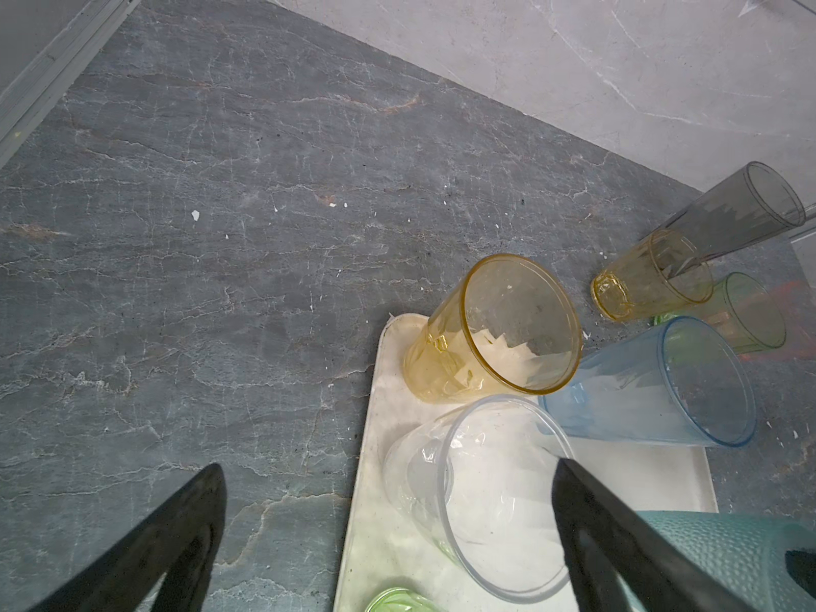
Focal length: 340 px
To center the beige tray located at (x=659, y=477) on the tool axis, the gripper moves 28 centimeters to the right and 24 centimeters down.
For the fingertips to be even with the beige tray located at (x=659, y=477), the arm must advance 18 centimeters.
